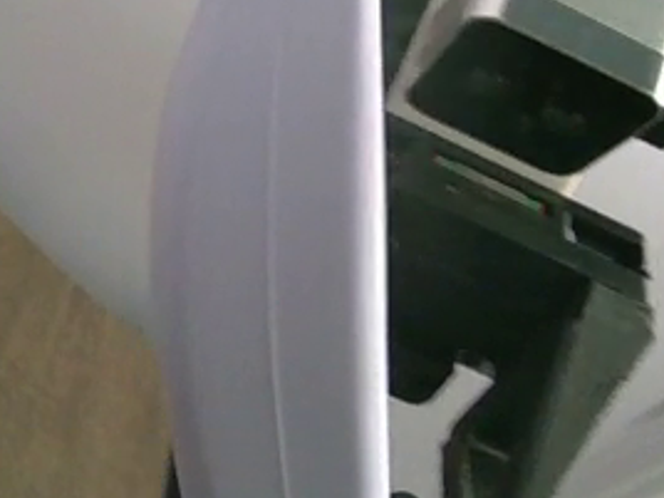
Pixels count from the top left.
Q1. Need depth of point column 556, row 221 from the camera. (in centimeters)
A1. ~24.3cm.

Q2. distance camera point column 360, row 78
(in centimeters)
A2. ~6.2cm.

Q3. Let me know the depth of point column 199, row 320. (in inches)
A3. ~2.4in.

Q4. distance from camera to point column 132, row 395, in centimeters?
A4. ~66.8cm.

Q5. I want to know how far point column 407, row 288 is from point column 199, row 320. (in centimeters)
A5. ~18.6cm.

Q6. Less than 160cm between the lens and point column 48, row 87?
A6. Yes.

